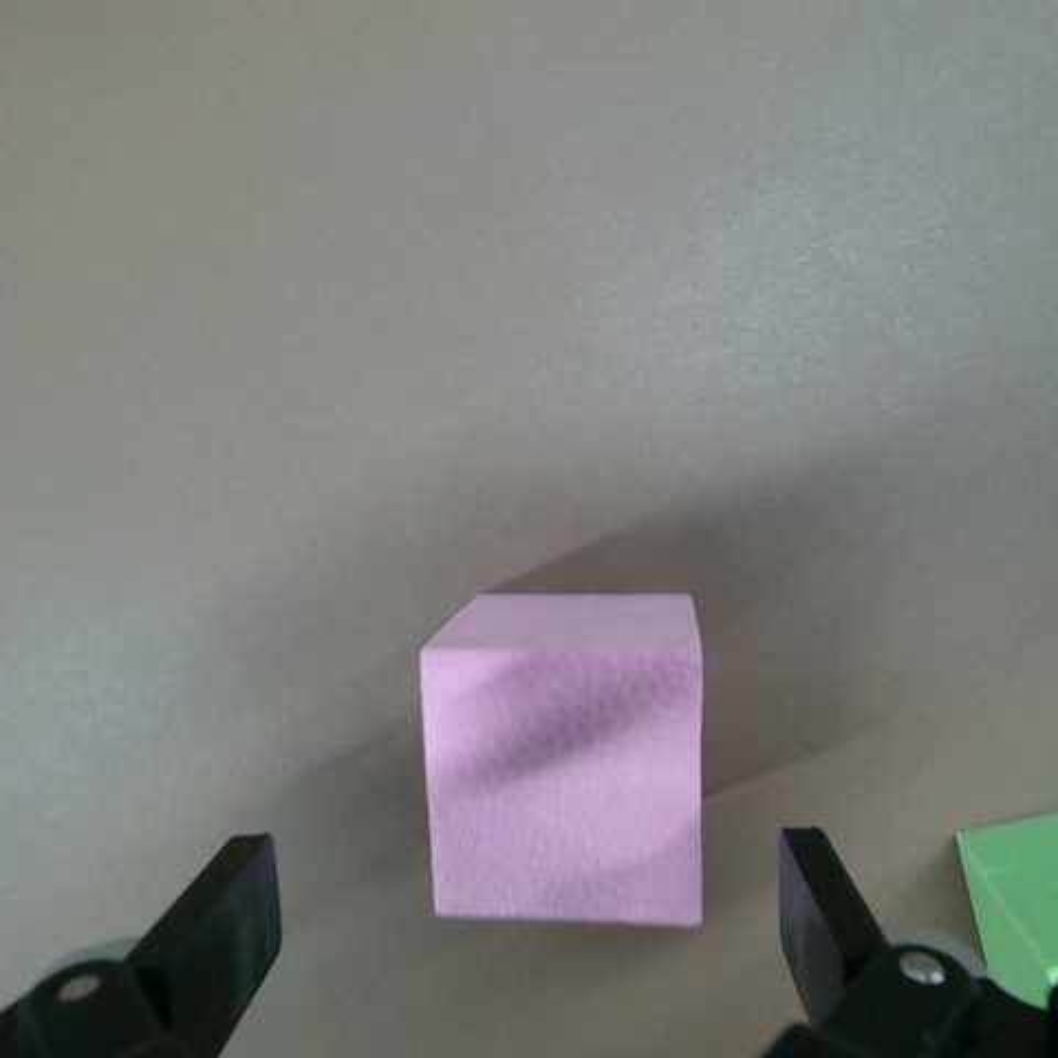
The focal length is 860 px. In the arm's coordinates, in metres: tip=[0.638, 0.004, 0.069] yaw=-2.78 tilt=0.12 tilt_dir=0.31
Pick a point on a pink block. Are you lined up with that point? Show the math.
Pink block: at (560, 695)
Spot straight below the gripper: (543, 808)
Error right in the image ≈ 0.004 m
Error up in the image ≈ 0.024 m
Image right, in the arm's axes = (cos(yaw), sin(yaw)) = (cos(-2.78), sin(-2.78)) = (-0.935, -0.354)
Image up, in the arm's axes = (-sin(yaw), cos(yaw)) = (0.354, -0.935)
Move = error right × image right + error up × image up = 0.004 × (-0.935, -0.354) + 0.024 × (0.354, -0.935) = (0.005, -0.024) m
Goal = tip + move = (0.638, 0.004) + (0.005, -0.024) = (0.643, -0.020) m
Distance to move = √(0.005² + (-0.024)²) = 0.025 m
Lined up (within 0.02 m)? 0.025 ≥ 0.02, so no
